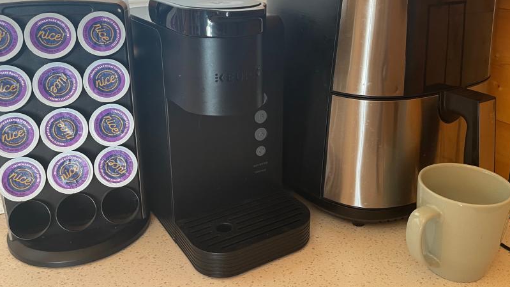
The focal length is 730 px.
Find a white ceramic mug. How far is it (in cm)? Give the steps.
Position in the image: (459, 219)
Edge pixels: (445, 277), (472, 167)
Span in pixels = √((472 - 445)² + (277 - 167)²) = 113 px
True span ≈ 11.7 cm
Distance = focal length · true span / span in pixels = 730 · 11.7 / 113 = 75.6 cm
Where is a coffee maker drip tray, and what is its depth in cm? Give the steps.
Position in the image: (243, 234)
Edge pixels: (180, 247), (308, 220)
Span in pixels = √((308 - 180)² + (247 - 220)²) = 131 px
True span ≈ 14.3 cm
Distance = focal length · true span / span in pixels = 730 · 14.3 / 131 = 79.7 cm
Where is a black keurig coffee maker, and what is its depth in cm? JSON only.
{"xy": [216, 130], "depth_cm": 81.2}
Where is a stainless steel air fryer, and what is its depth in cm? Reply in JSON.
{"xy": [381, 80], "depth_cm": 79.8}
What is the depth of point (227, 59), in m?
0.73
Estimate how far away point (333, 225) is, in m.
0.87
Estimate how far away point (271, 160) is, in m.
0.86
